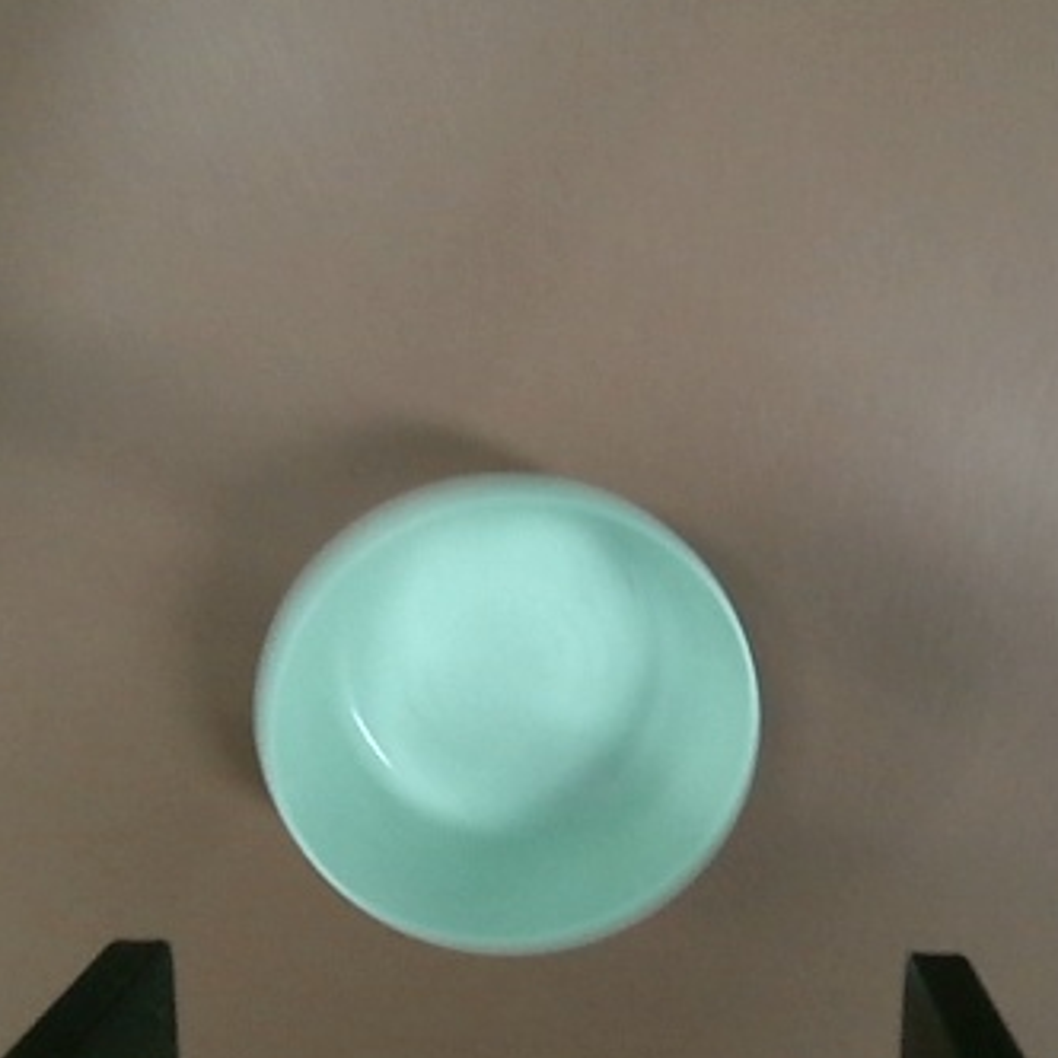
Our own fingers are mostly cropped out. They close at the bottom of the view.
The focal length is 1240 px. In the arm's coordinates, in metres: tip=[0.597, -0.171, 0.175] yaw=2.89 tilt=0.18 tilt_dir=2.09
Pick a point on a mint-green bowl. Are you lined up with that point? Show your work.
Mint-green bowl: pixel (505, 689)
Going straight down, the gripper lands at: (498, 645)
Offset right in the picture ≈ 0.001 m
Offset up in the picture ≈ -0.012 m
Picture right, in the arm's axes = (cos(yaw), sin(yaw)) = (cos(2.89), sin(2.89)) = (-0.969, 0.249)
Picture up, in the arm's axes = (-sin(yaw), cos(yaw)) = (-0.249, -0.969)
Move = offset right × picture right + offset up × picture up = 0.001 × (-0.969, 0.249) + (-0.012) × (-0.249, -0.969) = (0.002, 0.012) m
Goal = tip + move = (0.597, -0.171) + (0.002, 0.012) = (0.599, -0.159) m
Distance to move = √(0.002² + 0.012²) = 0.012 m
Lined up (within 0.02 m)? 0.012 < 0.02, so yes
